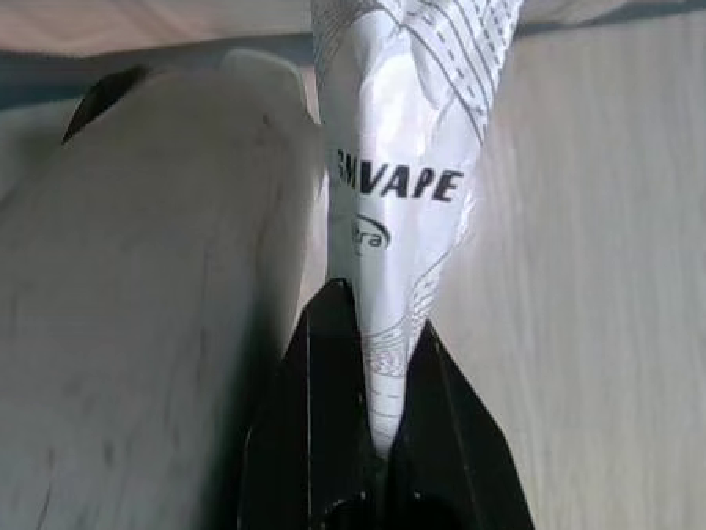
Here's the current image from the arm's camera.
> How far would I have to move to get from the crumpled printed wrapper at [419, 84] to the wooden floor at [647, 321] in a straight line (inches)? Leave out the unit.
25
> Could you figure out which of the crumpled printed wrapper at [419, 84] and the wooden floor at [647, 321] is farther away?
wooden floor
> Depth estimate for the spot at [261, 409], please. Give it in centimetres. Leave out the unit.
7
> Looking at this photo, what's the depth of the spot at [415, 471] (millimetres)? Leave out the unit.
68
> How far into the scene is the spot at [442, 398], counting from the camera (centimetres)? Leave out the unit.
7
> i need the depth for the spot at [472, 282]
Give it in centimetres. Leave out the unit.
61
